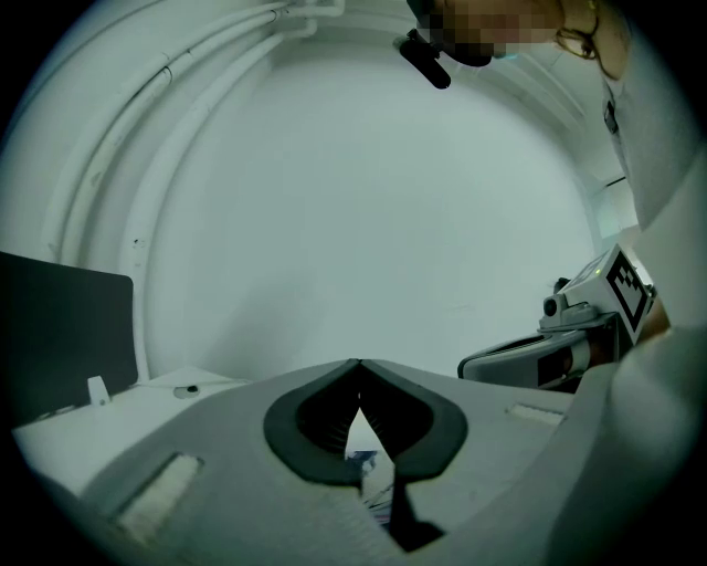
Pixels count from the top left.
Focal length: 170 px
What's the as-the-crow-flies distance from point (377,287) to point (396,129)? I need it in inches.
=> Close to 27.3 inches.
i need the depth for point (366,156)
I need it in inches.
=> Depth: 21.0 inches.
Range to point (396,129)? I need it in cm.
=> Roughly 56.9 centimetres from the viewpoint.
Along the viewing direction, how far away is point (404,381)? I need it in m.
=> Roughly 0.075 metres.
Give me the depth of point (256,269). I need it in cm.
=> It's about 45.2 centimetres away.
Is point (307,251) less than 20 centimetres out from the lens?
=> no
